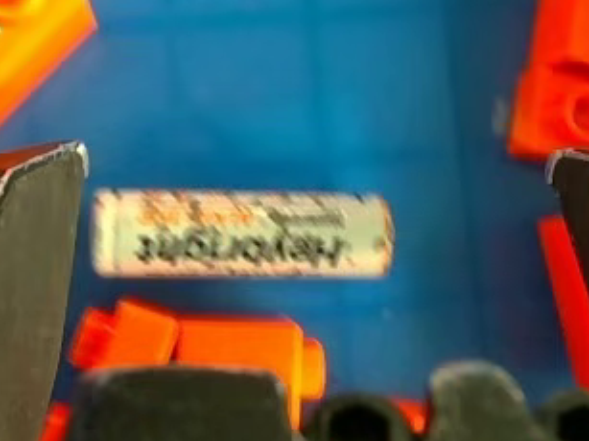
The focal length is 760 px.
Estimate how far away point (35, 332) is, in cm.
8.1
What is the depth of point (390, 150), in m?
0.136
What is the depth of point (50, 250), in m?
0.092
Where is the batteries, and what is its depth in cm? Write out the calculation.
Location: (242, 234)
Opposite edges: (92, 233), (394, 235)
Size in the image = √((394 − 92)² + (235 − 233)²) = 302 px
Physical size ≈ 4.8 cm
Depth = focal length × physical size / size in the image = 760 × 4.8 / 302 = 12.1 cm
